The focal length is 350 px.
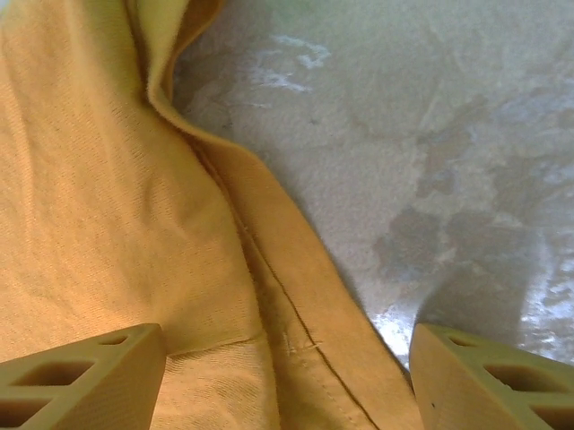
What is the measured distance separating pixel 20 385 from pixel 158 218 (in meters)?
0.04

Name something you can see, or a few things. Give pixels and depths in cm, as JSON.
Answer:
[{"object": "stitched hem", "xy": [296, 305], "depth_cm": 9.9}]

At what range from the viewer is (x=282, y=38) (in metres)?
0.08

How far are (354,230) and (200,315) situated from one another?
0.157 ft

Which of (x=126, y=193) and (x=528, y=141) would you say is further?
(x=126, y=193)

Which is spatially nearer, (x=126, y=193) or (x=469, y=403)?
(x=469, y=403)

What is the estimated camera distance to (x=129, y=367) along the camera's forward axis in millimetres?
76

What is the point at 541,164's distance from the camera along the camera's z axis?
0.07 meters

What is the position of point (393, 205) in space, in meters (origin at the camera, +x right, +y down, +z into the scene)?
(0.026, -0.002, 0.085)

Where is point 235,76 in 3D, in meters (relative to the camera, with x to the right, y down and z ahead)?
(-0.012, -0.034, 0.087)

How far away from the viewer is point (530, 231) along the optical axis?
0.08m

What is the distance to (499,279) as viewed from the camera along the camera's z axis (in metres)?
0.08

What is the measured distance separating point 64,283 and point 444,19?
134 mm

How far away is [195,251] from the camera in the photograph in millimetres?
94

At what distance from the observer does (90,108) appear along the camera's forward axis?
9.4cm

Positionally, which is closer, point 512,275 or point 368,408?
point 512,275

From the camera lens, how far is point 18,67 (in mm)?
100

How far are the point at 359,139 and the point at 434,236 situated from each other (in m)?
0.03
